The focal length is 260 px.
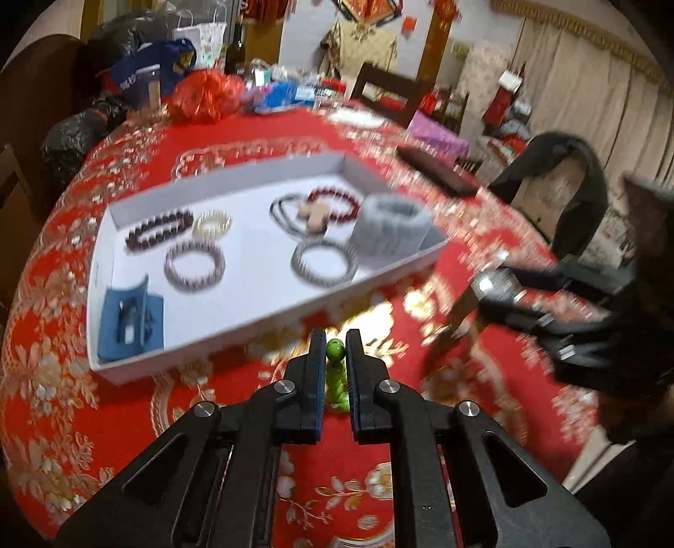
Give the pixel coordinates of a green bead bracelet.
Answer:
[335,372]

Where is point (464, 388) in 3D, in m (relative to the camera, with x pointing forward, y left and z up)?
(0.182, -0.109, -0.094)

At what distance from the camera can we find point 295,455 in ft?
0.45

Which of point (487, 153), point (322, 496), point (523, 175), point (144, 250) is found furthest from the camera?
point (487, 153)

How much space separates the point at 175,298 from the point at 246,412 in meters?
0.17

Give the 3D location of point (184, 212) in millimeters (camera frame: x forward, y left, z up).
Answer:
(253, 168, 72)

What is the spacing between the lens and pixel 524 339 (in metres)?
0.22

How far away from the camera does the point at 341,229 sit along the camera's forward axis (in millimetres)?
281

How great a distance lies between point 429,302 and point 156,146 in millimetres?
570

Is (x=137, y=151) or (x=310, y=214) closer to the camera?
(x=310, y=214)

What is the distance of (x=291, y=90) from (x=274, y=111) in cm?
9.6

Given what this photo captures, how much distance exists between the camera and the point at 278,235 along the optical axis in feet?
0.85

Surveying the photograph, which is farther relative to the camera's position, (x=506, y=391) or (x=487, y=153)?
(x=487, y=153)

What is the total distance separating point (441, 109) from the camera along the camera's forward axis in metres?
2.59

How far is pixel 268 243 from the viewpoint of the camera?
251 mm

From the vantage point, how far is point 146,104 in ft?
1.52

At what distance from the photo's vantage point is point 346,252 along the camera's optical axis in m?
0.26

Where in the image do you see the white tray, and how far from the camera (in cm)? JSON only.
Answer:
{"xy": [261, 324], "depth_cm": 17.3}

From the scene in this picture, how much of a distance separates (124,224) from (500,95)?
3.83 meters
